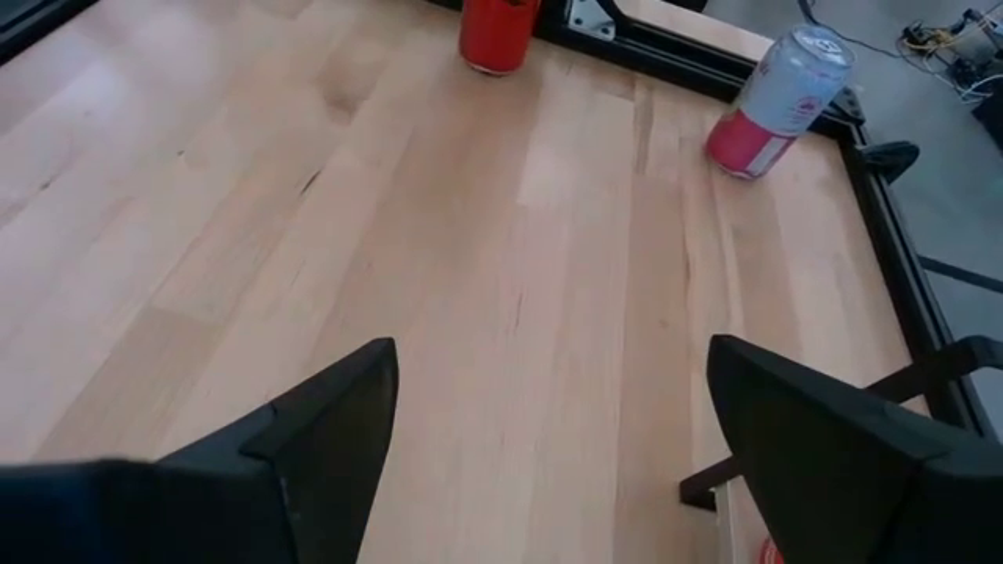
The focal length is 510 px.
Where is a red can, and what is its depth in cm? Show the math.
Position in the image: (496, 22)
Opposite edges: (459, 37), (530, 37)
Apparent size = 530 - 459 = 71 px
Physical size ≈ 6.4 cm
Depth = focal length * physical size / apparent size = 510 * 6.4 / 71 = 46.0 cm
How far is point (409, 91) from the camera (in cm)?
43.0
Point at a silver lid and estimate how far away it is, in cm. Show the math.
Position in the image: (817, 38)
Opposite edges: (793, 28), (854, 59)
Apparent size = sqrt((854 - 793)^2 + (59 - 28)^2) = 68 px
Physical size ≈ 5.4 cm
Depth = focal length * physical size / apparent size = 510 * 5.4 / 68 = 40.5 cm
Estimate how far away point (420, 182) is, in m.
0.374
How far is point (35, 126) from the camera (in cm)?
32.4
